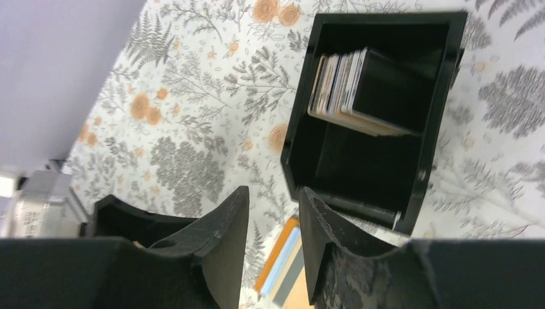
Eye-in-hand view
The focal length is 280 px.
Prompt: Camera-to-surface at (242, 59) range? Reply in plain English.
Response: I'd estimate 15.0 inches.

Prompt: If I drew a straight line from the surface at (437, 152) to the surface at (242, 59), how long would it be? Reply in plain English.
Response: It's about 10.5 inches.

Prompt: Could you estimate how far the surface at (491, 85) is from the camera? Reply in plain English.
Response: Maybe 10.0 inches.

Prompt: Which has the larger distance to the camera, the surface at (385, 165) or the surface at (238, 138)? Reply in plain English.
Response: The surface at (238, 138) is deeper.

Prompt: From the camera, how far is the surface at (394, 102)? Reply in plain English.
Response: Depth: 9.9 inches.

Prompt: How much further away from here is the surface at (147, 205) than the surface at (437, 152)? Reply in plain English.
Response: Around 6.8 inches deeper.

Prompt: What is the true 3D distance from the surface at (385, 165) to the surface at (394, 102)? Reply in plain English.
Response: Around 2.7 inches, point to point.

